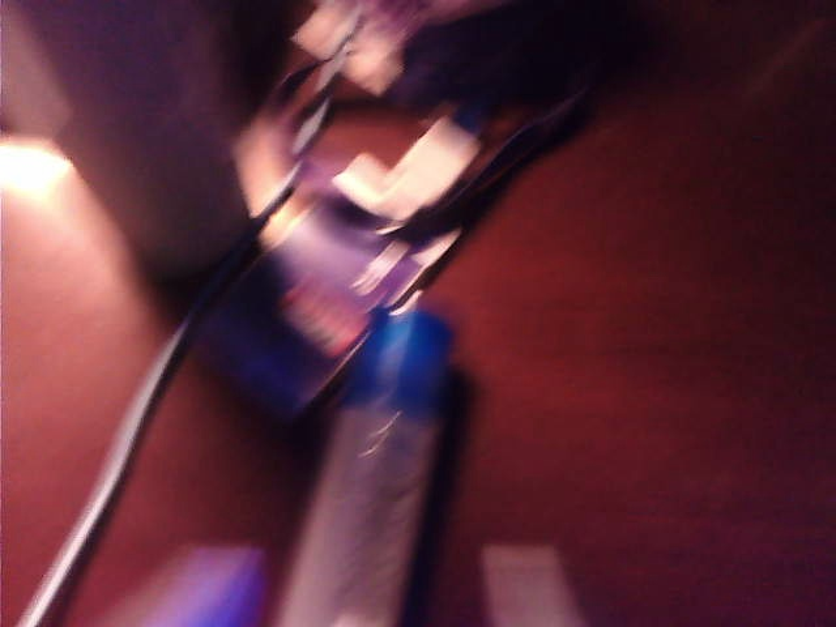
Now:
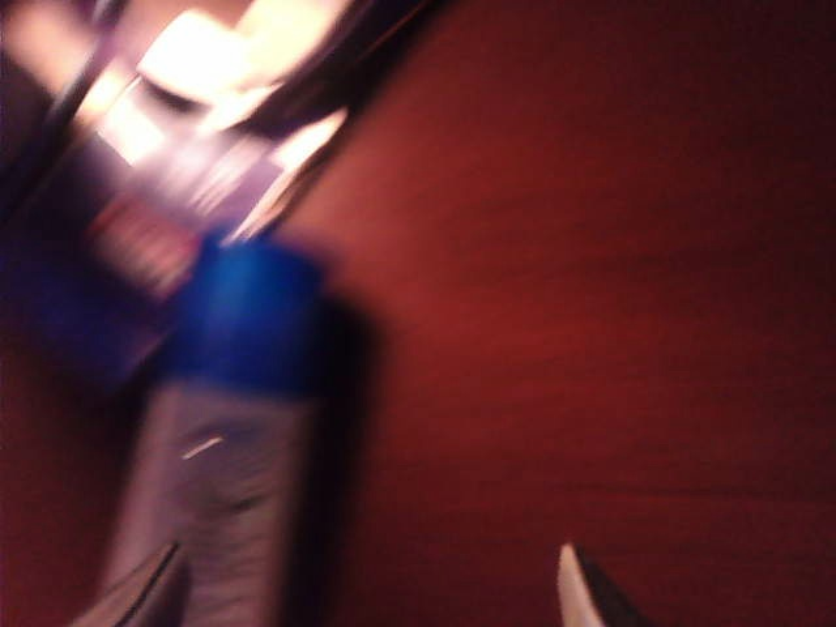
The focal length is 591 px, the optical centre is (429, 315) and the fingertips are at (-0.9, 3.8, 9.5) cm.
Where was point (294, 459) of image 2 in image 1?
[428, 467]
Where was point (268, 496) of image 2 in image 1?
[413, 491]
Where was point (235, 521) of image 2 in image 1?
[393, 506]
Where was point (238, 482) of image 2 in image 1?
[396, 478]
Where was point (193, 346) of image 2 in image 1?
[371, 381]
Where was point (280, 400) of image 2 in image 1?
[422, 423]
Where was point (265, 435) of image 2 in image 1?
[413, 447]
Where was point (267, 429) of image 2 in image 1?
[413, 442]
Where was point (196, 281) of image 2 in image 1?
[372, 337]
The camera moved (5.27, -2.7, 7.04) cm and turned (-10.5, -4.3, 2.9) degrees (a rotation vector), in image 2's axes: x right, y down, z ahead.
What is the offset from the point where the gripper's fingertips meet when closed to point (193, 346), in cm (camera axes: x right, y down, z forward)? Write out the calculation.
In image 1: (371, 381)
Lens distortion: small
Without the rotation = (371, 381) rotated by (10.5, 4.3, -2.9) degrees = (416, 274)
Disparity in x = 416 - 193 = 223 px
Pixels from centre = 416 - 429 = -13 px
Depth = (focal length × move right - pixels from centre × move ahead) / disparity = (591 × 5.27 - (-13) × 7.04) / 223 = (3114.57 - (-91.52)) / 223 = 3206.09 / 223 = 14.4 cm
Right of the camera = (x - centre x) × depth / focal length = (193 - 429) × 14.4 / 591 = -5.8 cm
Down from the camera = (y - centre y) × depth / focal length = (346 - 315) × 14.4 / 591 = 0.8 cm
Offset = (right, down, depth) - fingertips = (-5.8, 0.8, 14.4) - (-0.9, 3.8, 9.5) = (-4.9, -3.0, 4.9) cm
Would the fingertips close on that exact spot? no
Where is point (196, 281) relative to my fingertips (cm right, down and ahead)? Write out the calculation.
In image 1: (372, 337)
Lens distortion: small
Without the rotation = (372, 337) rotated by (10.5, 4.3, -2.9) degrees = (415, 230)
Disparity in x = 415 - 196 = 219 px
Pixels from centre = 415 - 429 = -14 px
Depth = (focal length × move right - pixels from centre × move ahead) / disparity = (591 × 5.27 - (-14) × 7.04) / 219 = (3114.57 - (-98.56)) / 219 = 3213.13 / 219 = 14.7 cm
Right of the camera = (x - centre x) × depth / focal length = (196 - 429) × 14.7 / 591 = -5.8 cm
Down from the camera = (y - centre y) × depth / focal length = (281 - 315) × 14.7 / 591 = -0.8 cm
Offset = (right, down, depth) - fingertips = (-5.8, -0.8, 14.7) - (-0.9, 3.8, 9.5) = (-4.9, -4.6, 5.2) cm
Would the fingertips close on that exact spot? no
